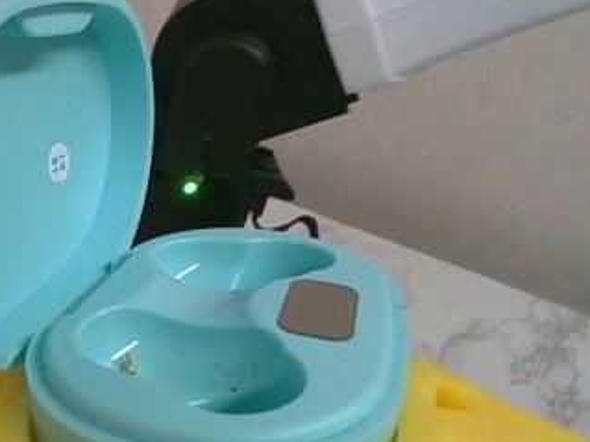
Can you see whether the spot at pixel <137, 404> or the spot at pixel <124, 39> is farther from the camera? spot at pixel <124, 39>
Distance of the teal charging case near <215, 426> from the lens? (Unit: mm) 63
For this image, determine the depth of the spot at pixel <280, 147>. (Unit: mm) 862
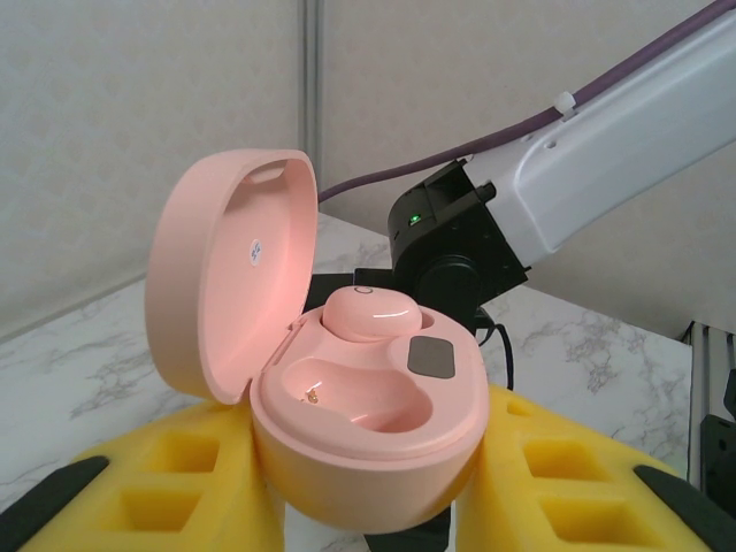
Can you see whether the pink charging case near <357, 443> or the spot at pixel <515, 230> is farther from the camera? spot at pixel <515, 230>
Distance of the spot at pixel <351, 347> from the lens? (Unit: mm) 87
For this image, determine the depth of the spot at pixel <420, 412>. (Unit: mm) 72
